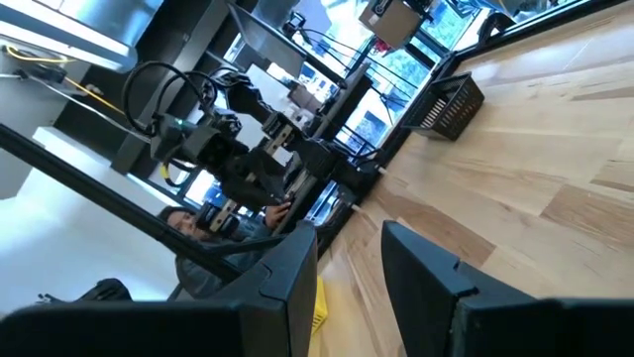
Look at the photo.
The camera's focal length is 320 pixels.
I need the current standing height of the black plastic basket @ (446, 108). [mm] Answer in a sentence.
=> I'd say 52 millimetres.
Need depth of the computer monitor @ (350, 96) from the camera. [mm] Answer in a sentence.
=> The camera is 1161 millimetres from the computer monitor @ (350, 96).
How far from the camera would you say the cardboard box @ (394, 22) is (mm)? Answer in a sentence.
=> It's 2246 millimetres away.
